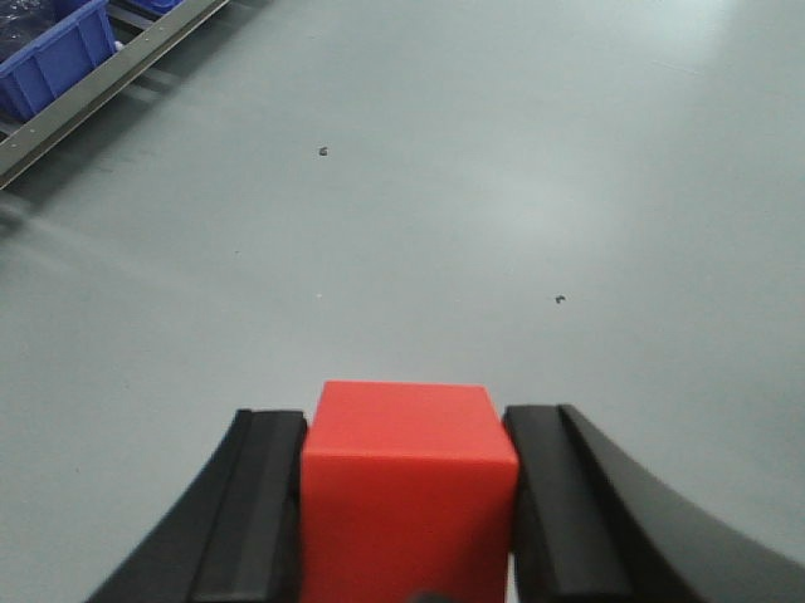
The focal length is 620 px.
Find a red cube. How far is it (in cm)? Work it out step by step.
Position in the image: (409, 465)
Endpoints: (301, 492), (513, 492)
Apparent span = 513 - 301 = 212 px
Real span ≈ 3.2 cm
Depth = focal length * real span / apparent span = 620 * 3.2 / 212 = 9.4 cm
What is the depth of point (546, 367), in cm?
129.1
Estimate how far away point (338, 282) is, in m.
1.376
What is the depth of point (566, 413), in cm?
10.7
